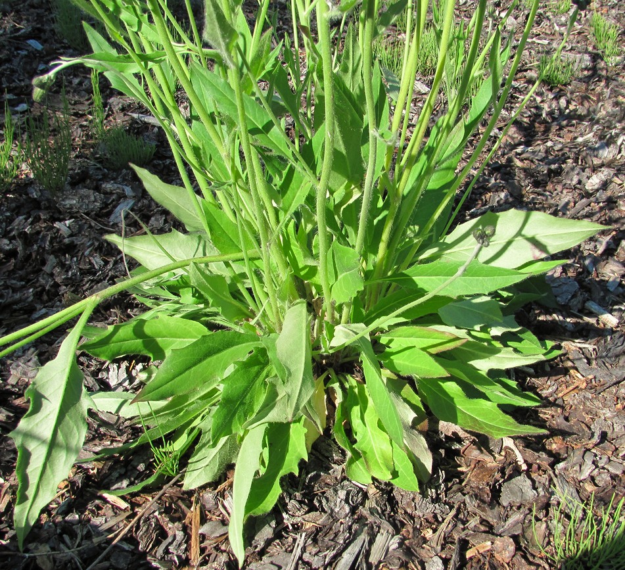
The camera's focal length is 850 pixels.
> How wide does the dark green leaf near (144, 337) measure?
A: 11.8 cm B: 6.5 cm C: 3.6 cm D: 2.0 cm
C
> Would you mind estimating how wide the small stone near (518, 491) is?
A: 1.2 cm B: 2.3 cm
B
> I need the width of the green leafy plant near (49, 146).
A: 1.3 cm B: 5.6 cm C: 2.7 cm
B
> The lance-shaped leaf near (49, 433) width?
A: 2.0 cm B: 3.2 cm C: 5.1 cm
C
> What's the biggest dimension of the lance-shaped leaf near (49, 433)?
A: 18.1 cm B: 31.9 cm C: 56.4 cm
A
> Which object lies further away from the lens, the green leafy plant near (49, 146) or the lance-shaped leaf near (49, 433)?
A: the green leafy plant B: the lance-shaped leaf
A
